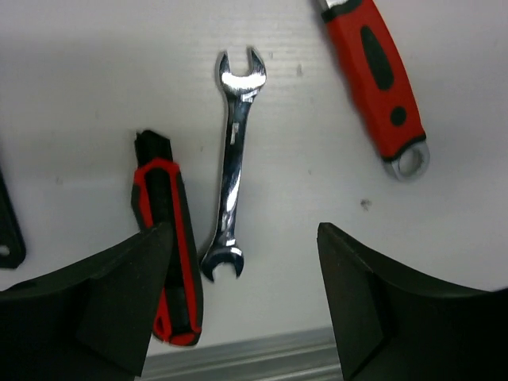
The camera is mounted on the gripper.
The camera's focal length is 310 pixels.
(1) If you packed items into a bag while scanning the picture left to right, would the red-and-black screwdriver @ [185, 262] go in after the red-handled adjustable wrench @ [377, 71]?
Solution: No
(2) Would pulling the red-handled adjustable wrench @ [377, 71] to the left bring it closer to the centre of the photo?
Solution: Yes
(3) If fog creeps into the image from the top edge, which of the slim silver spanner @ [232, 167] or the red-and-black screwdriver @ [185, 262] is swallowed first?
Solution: The slim silver spanner
